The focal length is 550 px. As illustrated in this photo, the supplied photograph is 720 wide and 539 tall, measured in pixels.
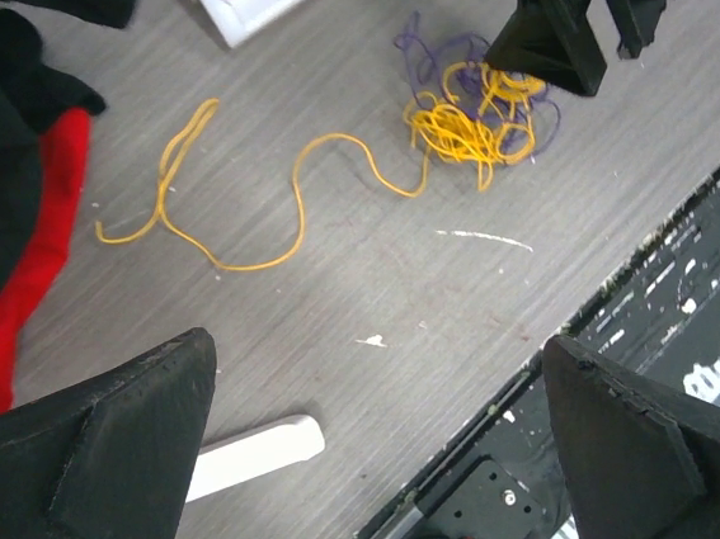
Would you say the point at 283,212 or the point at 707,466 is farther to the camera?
the point at 283,212

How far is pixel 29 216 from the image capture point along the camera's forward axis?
318 mm

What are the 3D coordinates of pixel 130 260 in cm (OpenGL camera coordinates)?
(-16.9, 0.6, -41.1)

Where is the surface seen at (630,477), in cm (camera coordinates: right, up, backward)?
(4.7, -3.6, -9.3)

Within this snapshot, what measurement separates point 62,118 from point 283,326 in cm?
21.0

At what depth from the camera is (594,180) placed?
437 mm

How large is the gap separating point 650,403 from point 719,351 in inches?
17.30

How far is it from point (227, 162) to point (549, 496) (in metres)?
0.37

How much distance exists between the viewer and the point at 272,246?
41.9 cm

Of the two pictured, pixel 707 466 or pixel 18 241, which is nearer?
pixel 707 466

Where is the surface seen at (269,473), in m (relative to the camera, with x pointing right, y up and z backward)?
(-0.069, -0.157, -0.422)

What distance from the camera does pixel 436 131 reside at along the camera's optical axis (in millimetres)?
393

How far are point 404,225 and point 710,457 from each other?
1.187 feet

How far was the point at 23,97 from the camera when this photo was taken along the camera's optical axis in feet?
1.21

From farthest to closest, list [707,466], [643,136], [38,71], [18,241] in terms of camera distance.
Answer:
[643,136] → [38,71] → [18,241] → [707,466]

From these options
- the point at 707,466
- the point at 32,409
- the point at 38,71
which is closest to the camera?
the point at 707,466

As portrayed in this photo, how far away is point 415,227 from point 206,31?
21.4 cm

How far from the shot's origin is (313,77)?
0.42 meters

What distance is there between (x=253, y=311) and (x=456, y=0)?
0.945 ft

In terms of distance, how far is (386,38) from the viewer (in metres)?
0.42

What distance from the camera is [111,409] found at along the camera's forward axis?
3.71 inches

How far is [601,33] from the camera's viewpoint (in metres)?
0.43

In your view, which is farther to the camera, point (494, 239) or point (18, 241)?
point (494, 239)
